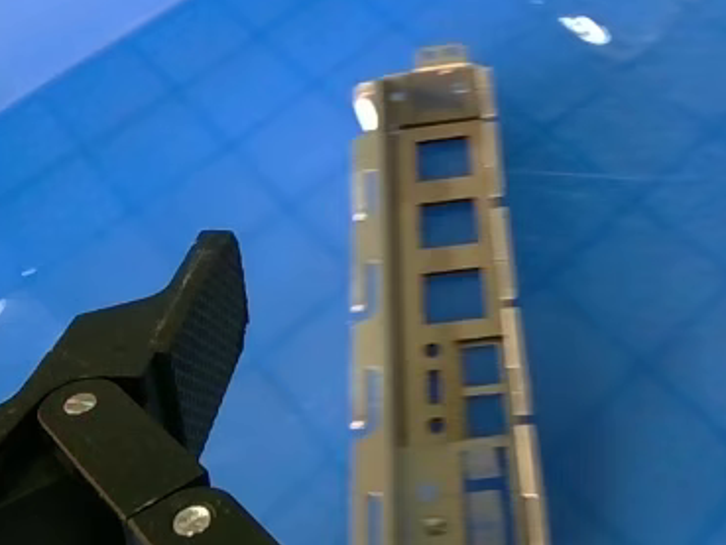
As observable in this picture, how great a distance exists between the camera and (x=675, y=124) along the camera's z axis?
0.873 ft

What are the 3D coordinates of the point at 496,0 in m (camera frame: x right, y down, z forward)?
(0.051, -0.103, 0.316)

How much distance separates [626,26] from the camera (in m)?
0.294

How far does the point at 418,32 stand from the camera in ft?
1.047

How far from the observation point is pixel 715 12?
0.286 m

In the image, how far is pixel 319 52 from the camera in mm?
323

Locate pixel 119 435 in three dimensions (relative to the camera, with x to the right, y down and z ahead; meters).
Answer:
(-0.028, 0.019, 0.106)

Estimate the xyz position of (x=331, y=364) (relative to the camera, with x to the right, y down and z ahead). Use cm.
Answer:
(-0.8, 2.7, 25.5)

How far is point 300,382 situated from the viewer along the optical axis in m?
0.254

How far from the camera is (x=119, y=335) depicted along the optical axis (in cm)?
13.0

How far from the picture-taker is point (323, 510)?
23.2 cm

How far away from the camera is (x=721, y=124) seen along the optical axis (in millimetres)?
261
